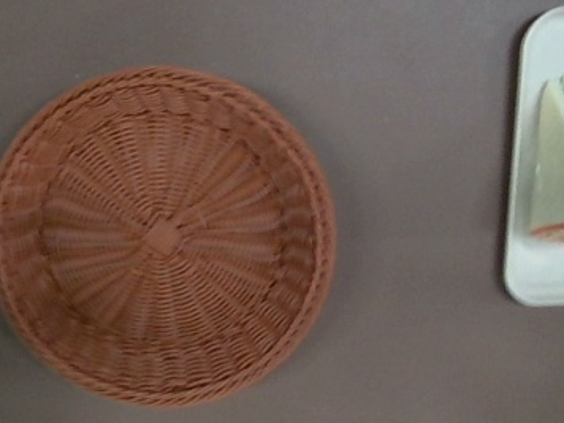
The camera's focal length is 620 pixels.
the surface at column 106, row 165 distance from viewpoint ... 524 millimetres.
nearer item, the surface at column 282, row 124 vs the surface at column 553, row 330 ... The surface at column 282, row 124.
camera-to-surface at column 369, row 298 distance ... 593 millimetres.
